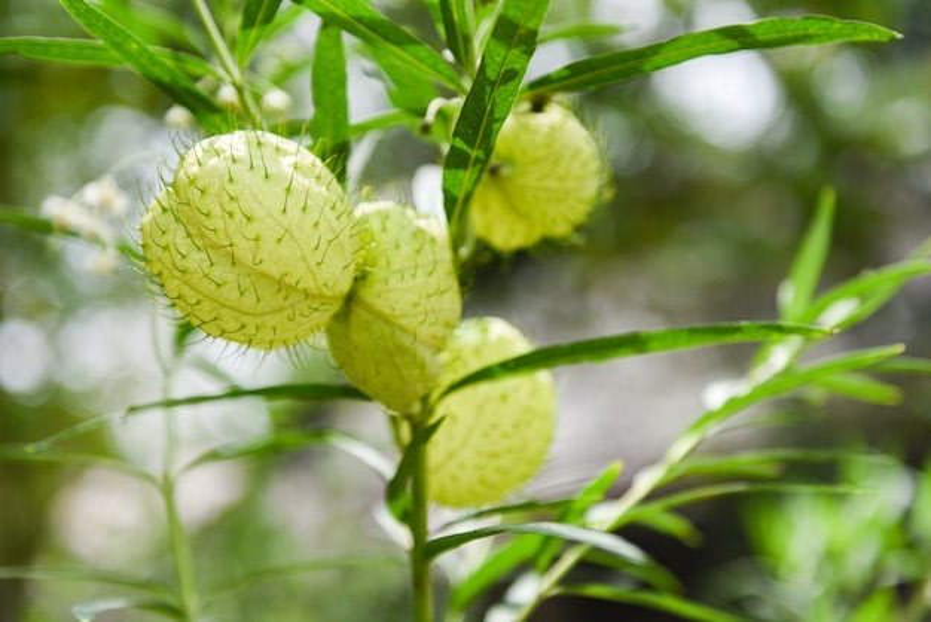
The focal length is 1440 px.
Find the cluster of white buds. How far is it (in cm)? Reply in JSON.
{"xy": [92, 219], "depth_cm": 51.5}
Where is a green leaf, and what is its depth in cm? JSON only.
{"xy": [637, 345], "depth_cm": 40.1}
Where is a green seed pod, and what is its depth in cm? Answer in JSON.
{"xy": [252, 240], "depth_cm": 36.5}
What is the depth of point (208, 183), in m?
0.361
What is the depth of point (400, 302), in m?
0.384
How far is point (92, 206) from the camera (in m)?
0.530
